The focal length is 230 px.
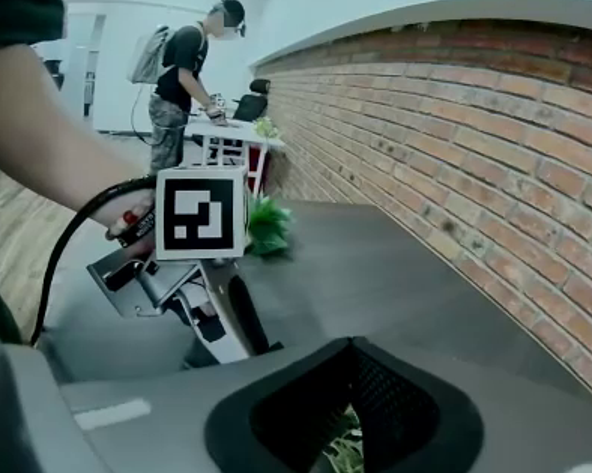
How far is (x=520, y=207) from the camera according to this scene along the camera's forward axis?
0.341 metres

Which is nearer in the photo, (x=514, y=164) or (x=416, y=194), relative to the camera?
(x=514, y=164)

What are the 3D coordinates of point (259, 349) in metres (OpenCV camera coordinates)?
(-0.040, 0.113, 0.224)

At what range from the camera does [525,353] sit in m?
0.269

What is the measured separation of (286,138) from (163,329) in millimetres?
1711

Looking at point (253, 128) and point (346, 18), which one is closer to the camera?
point (346, 18)

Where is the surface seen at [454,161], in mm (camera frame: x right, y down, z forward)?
(412, -204, 492)

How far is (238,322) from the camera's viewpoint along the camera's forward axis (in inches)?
7.98

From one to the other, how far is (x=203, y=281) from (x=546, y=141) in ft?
2.069

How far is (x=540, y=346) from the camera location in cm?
28.0

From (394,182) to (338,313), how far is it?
1.788ft

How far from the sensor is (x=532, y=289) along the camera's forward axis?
31.6 cm

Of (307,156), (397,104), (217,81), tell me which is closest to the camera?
(397,104)

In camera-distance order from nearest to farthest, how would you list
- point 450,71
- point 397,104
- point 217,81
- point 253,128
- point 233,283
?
1. point 233,283
2. point 450,71
3. point 397,104
4. point 253,128
5. point 217,81

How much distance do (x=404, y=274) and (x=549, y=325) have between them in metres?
0.348

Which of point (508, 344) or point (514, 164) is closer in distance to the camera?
point (508, 344)

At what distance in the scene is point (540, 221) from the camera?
0.302m

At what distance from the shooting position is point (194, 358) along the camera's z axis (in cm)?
24.9

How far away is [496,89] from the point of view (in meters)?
0.355

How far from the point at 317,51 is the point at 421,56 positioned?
3.213ft

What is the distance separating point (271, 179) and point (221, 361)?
6.566 ft

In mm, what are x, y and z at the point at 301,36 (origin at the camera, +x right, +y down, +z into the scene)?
(-37, -1263, 1188)

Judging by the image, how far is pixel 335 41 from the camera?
1049 millimetres
